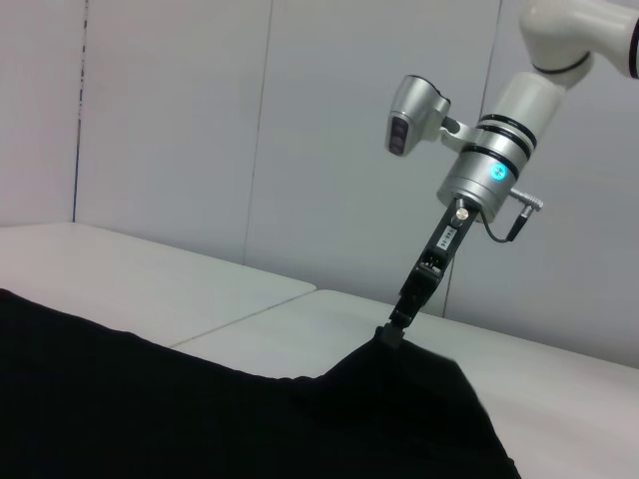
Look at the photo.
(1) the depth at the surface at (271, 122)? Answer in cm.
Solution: 98.8 centimeters.
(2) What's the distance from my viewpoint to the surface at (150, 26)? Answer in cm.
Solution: 104.0 centimeters.
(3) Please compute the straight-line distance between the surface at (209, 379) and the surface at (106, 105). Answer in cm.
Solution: 69.0 centimeters.
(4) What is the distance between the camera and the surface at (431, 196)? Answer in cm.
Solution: 90.7 centimeters.
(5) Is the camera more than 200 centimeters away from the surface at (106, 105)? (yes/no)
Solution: No.
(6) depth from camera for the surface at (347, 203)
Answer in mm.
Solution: 959 millimeters.
